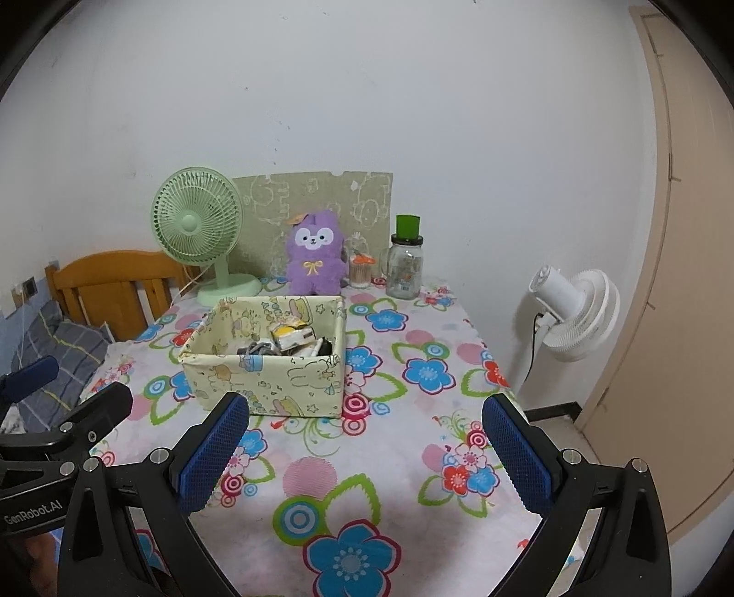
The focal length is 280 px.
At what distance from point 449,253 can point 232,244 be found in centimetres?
56.4

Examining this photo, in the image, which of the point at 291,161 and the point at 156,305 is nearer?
the point at 291,161

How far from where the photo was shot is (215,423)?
0.277ft

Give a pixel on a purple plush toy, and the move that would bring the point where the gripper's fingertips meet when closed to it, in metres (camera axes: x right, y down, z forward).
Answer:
[315,255], offset (-0.113, -0.171, 0.501)

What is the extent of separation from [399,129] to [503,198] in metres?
0.34

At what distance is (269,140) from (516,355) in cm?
105.9

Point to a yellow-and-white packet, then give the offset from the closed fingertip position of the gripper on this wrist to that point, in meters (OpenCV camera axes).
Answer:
(294, 335), offset (-0.092, -0.009, 0.227)

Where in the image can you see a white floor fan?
[574, 312]

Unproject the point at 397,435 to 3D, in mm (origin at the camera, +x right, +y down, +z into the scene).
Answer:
(40, 146, 318)

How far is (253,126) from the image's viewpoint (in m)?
0.58

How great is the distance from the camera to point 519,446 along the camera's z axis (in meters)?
0.08

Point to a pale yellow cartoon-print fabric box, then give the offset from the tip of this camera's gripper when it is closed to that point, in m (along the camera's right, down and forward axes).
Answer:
(271, 381), offset (-0.106, 0.039, 0.172)

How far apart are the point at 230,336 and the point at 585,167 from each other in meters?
1.08

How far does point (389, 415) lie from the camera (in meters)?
0.35

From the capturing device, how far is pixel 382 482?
259 mm

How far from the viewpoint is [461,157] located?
633 mm

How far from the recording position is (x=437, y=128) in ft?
1.96

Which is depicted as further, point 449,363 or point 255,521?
point 449,363

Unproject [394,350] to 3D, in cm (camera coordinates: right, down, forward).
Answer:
(5.1, 6.1, 47.4)

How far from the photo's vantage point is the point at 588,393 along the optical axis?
109.6 cm

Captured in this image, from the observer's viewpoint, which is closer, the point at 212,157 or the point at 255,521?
the point at 255,521
